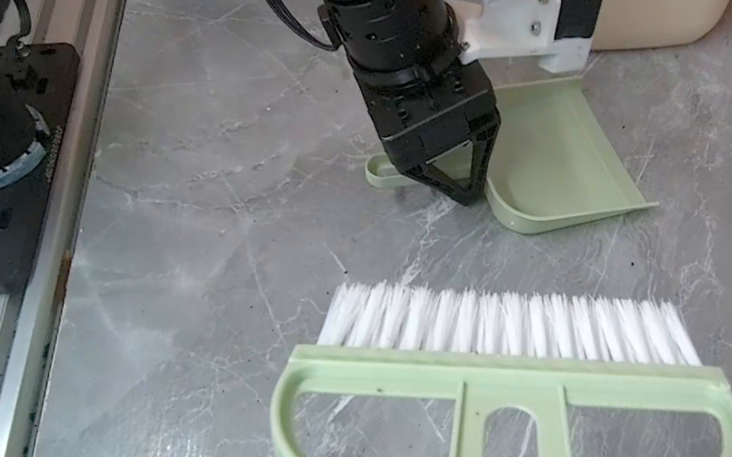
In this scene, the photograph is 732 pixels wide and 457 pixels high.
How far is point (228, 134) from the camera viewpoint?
18.70 inches

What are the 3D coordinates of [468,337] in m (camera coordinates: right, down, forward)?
(0.025, 0.024, 0.144)

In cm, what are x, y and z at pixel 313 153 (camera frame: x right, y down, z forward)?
(-3.2, -4.9, 45.8)

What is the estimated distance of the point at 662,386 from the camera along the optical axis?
12.6 cm

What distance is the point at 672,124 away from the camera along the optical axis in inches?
17.51

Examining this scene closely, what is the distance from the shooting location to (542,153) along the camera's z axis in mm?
438

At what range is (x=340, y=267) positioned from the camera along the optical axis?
15.79 inches

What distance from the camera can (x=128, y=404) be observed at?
0.37 m

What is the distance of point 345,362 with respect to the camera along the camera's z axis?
0.14 m

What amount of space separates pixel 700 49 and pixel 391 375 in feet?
1.60

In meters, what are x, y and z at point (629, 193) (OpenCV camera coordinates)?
(0.189, -0.024, 0.410)

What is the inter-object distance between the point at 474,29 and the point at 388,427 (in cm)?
21.1

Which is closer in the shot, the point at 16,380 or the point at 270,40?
the point at 16,380

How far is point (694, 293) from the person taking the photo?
0.36 metres

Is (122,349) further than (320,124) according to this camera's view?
No

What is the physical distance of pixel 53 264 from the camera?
429 millimetres

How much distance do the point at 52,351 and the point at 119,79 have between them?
20.7cm

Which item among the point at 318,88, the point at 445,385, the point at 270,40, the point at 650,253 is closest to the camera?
the point at 445,385

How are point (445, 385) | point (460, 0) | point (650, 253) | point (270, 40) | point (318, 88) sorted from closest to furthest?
point (445, 385) → point (460, 0) → point (650, 253) → point (318, 88) → point (270, 40)

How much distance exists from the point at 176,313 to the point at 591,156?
0.29m

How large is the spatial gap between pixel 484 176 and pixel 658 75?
0.21 meters

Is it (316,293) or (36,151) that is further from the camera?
(36,151)

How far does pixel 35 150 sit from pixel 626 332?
417mm
